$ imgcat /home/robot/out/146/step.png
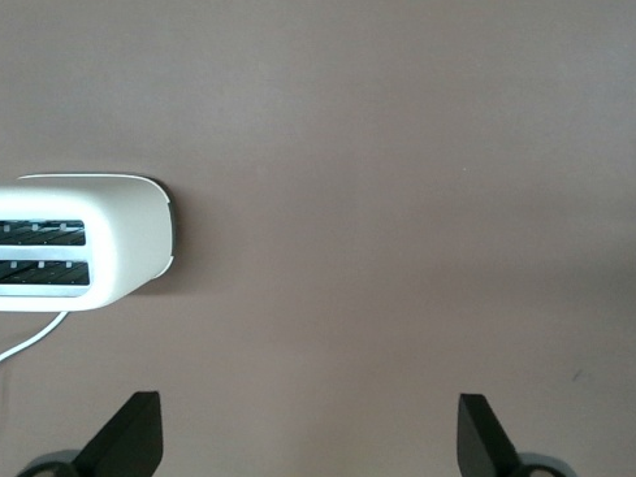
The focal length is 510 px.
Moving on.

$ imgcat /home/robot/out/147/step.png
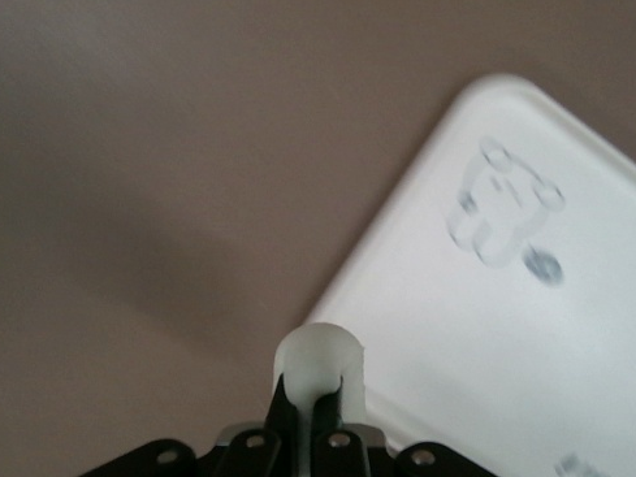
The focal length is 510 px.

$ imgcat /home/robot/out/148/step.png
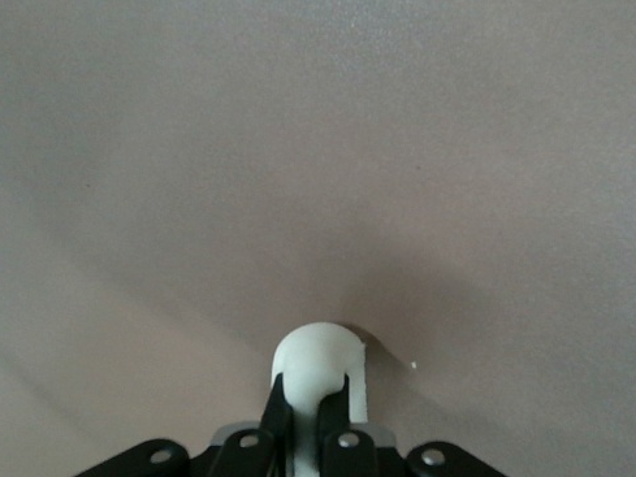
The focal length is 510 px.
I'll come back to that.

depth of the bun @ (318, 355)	15.2 centimeters
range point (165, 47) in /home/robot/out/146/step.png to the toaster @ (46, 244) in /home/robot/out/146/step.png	27.4 centimeters
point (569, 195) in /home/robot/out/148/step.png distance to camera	13.8 centimeters
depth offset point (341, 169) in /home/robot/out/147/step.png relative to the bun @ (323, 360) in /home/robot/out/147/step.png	14.2 centimeters
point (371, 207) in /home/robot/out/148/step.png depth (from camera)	15.8 centimeters
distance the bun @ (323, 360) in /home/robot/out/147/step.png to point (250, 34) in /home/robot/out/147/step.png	20.3 centimeters
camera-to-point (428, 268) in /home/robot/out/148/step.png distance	15.6 centimeters
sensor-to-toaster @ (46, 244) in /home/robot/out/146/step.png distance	55.2 centimeters
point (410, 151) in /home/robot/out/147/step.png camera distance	29.0 centimeters
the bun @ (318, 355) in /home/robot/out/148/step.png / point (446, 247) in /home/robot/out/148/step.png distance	5.1 centimeters
